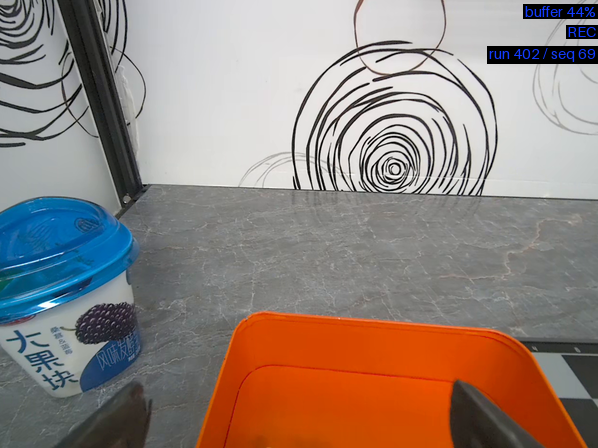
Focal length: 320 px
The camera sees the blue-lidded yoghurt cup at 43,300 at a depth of 17.3 cm.
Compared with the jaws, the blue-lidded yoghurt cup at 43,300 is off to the left.
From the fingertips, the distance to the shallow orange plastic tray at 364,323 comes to 12.7 cm.
